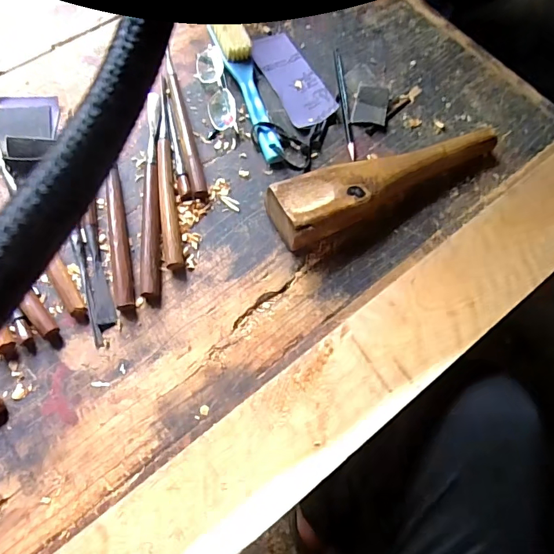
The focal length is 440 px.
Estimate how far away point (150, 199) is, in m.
0.47
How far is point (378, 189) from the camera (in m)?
0.45
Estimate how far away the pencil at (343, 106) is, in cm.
53.9
